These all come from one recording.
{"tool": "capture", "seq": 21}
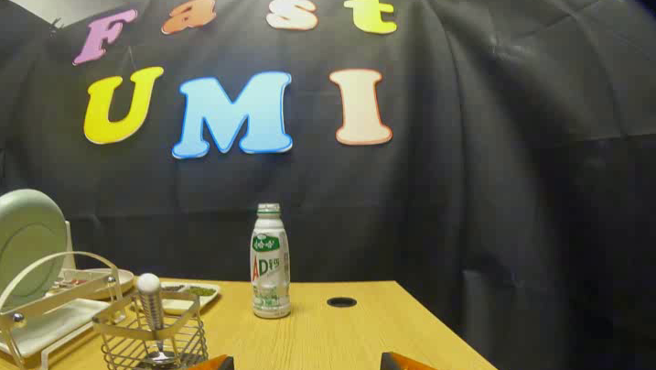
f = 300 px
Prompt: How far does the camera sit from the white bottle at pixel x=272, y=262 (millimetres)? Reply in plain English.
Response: It's roughly 422 millimetres from the lens.

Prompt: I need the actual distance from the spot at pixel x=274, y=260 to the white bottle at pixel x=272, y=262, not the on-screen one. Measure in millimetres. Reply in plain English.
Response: Roughly 5 millimetres.

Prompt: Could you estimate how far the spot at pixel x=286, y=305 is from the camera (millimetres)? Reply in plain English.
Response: 431 millimetres.

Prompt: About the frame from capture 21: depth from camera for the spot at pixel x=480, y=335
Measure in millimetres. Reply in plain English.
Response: I'd say 622 millimetres.

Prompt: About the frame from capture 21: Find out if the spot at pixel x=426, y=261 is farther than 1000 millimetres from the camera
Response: Nope

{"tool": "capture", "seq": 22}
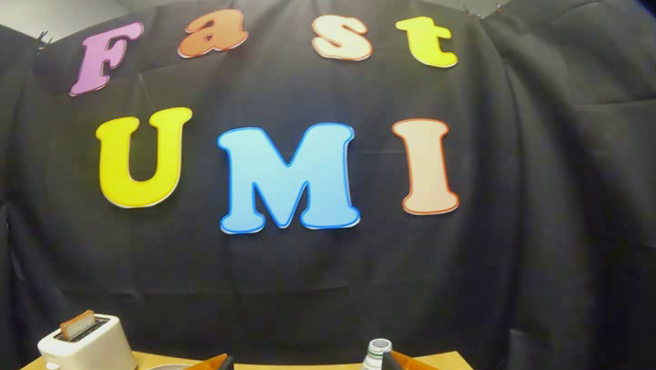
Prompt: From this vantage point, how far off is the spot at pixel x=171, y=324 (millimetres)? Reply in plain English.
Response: Somewhere near 662 millimetres.

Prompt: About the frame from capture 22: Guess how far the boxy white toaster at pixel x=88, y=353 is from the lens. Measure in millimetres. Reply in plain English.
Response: The camera is 336 millimetres from the boxy white toaster at pixel x=88, y=353.

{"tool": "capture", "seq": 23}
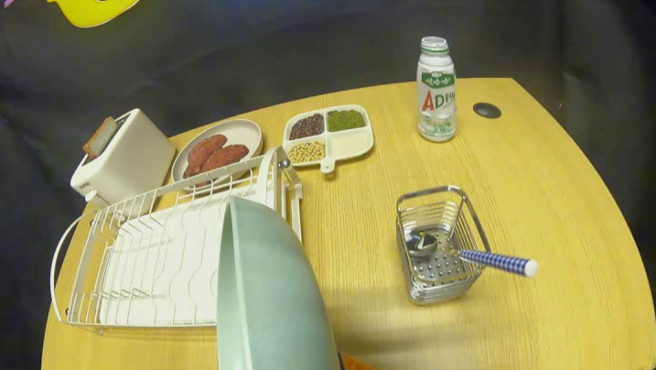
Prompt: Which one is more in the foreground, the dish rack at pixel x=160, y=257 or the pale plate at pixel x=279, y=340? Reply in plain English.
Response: The pale plate is nearer.

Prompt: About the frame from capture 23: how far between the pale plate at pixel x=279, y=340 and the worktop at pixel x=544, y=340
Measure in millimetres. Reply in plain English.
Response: Roughly 329 millimetres.

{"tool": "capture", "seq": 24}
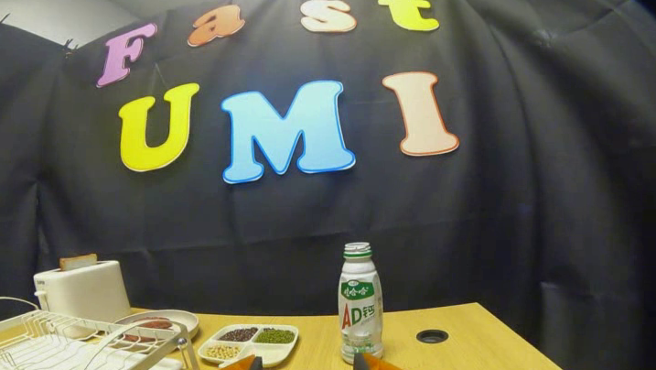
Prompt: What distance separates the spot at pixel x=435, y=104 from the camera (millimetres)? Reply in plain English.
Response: About 781 millimetres from the camera.

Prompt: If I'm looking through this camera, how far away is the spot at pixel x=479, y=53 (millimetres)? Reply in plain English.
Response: That's 784 millimetres.

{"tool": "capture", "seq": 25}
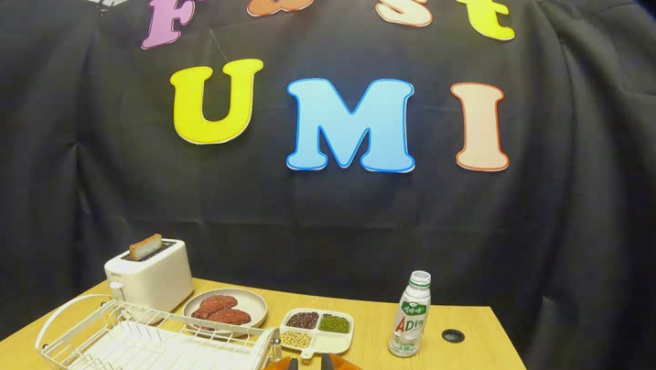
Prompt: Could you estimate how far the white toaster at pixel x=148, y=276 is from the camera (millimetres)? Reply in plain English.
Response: Roughly 527 millimetres.

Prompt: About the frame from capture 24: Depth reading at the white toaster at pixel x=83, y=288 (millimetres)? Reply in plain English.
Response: Roughly 422 millimetres from the viewpoint.

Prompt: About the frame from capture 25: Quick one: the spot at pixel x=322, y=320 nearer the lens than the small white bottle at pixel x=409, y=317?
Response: Nope

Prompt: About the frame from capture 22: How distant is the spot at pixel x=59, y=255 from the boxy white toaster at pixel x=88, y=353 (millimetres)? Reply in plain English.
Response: That's roughly 521 millimetres.

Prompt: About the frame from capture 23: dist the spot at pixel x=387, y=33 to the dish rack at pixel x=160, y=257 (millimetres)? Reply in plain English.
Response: Estimated: 719 millimetres.

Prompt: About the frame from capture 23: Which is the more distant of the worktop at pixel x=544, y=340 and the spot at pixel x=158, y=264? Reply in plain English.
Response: The farther one is the spot at pixel x=158, y=264.

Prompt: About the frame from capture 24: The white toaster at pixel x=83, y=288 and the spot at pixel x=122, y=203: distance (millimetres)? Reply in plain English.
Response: ~424 millimetres

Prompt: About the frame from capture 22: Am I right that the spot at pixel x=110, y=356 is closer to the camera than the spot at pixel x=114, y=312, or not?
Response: Yep

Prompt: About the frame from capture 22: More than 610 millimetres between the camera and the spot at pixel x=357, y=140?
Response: Yep

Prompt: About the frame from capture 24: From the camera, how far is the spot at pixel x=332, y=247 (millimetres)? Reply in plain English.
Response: Looks like 721 millimetres.

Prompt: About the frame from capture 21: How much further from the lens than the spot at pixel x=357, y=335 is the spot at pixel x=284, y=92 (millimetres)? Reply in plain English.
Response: It's 503 millimetres deeper.

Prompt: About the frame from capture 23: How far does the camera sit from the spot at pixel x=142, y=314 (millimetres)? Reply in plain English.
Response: That's 351 millimetres.

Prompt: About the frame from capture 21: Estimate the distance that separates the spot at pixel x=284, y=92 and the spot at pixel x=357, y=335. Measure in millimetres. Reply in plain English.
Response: They're about 762 millimetres apart.

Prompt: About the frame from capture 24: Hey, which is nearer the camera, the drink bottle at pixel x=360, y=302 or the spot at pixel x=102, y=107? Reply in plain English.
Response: It looks like the drink bottle at pixel x=360, y=302 is nearer.

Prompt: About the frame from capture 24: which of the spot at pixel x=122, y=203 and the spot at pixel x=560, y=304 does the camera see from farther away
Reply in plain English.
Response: The spot at pixel x=122, y=203.

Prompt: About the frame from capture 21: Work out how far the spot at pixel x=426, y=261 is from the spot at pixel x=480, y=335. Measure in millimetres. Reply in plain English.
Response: About 290 millimetres.

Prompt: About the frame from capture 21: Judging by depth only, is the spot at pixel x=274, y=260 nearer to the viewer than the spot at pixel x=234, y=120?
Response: Yep

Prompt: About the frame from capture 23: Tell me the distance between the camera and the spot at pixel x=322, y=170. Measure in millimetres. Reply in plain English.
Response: About 449 millimetres from the camera.

